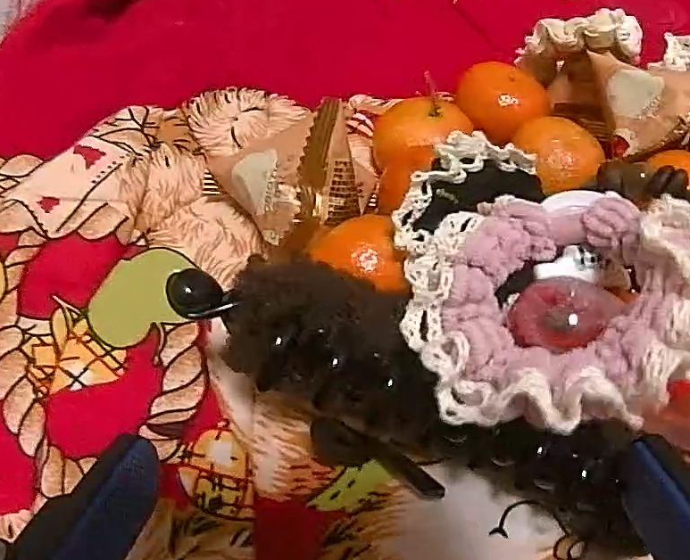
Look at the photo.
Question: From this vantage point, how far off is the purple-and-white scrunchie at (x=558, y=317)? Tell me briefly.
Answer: The depth of the purple-and-white scrunchie at (x=558, y=317) is 10.5 centimetres.

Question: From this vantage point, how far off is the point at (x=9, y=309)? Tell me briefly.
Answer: The depth of the point at (x=9, y=309) is 13.9 centimetres.

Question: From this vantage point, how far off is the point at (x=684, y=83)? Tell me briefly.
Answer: The depth of the point at (x=684, y=83) is 16.2 centimetres.

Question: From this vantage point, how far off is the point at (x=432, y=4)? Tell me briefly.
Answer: The depth of the point at (x=432, y=4) is 30.0 centimetres.

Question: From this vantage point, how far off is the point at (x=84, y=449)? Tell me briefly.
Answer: The depth of the point at (x=84, y=449) is 12.6 centimetres.

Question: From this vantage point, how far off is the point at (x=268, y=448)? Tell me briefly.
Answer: The depth of the point at (x=268, y=448) is 13.1 centimetres.

